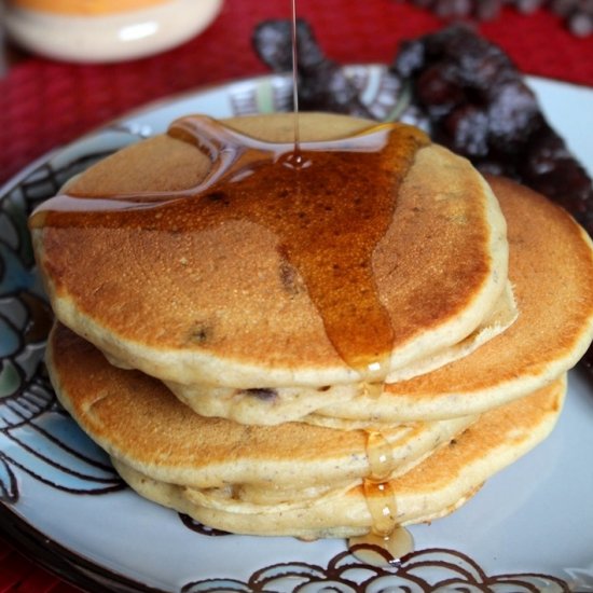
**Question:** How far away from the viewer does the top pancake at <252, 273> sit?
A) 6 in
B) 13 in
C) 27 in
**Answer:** B

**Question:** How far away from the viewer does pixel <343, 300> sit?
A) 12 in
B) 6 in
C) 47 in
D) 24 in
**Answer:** A

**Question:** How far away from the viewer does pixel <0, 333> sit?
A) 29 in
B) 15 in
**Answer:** B

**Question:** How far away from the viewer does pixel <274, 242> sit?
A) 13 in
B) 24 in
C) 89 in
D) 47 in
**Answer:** A

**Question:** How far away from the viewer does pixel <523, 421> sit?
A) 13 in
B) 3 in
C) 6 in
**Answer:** A

